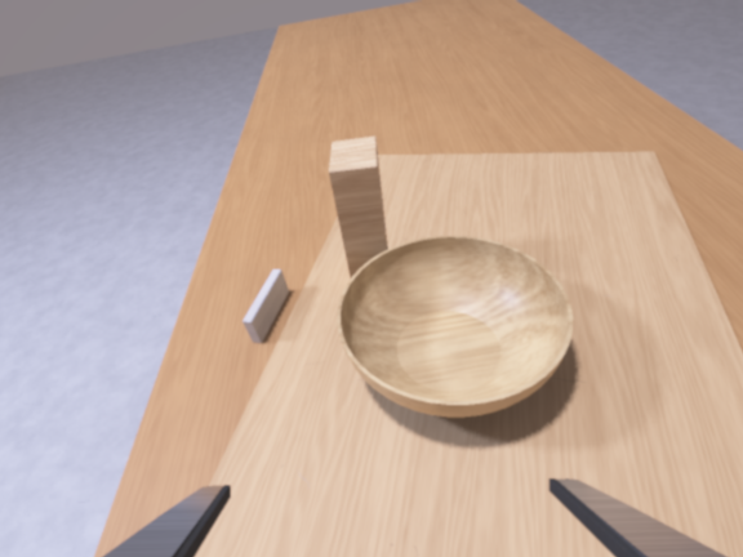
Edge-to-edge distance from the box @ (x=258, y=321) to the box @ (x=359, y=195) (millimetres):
58 mm
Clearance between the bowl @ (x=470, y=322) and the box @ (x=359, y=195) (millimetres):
7 mm
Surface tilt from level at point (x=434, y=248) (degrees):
82°
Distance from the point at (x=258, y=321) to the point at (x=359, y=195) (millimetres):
124 mm
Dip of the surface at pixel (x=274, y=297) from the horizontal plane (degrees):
89°
